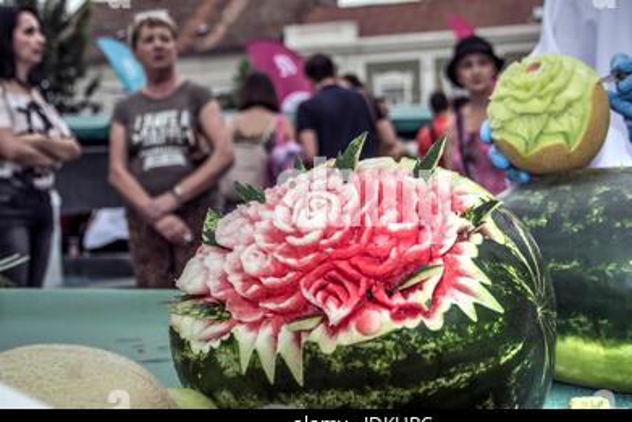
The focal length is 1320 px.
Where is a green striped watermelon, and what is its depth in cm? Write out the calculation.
Position in the image: (367, 295)
Opposite edges: (173, 308), (551, 295)
Apparent size = √((551 − 173)² + (308 − 295)²) = 378 px
Actual size ≈ 35.0 cm
Depth = focal length × actual size ÷ apparent size = 1320 × 35.0 ÷ 378 = 122.2 cm
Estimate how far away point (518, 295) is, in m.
1.257
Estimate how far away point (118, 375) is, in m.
1.195
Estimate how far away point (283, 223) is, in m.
1.205
